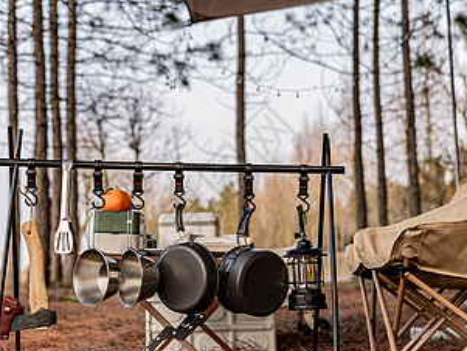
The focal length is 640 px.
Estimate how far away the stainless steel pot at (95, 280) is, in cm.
199.0
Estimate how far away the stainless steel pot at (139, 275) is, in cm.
194.1
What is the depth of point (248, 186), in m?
2.021
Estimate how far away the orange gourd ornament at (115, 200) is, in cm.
231.2
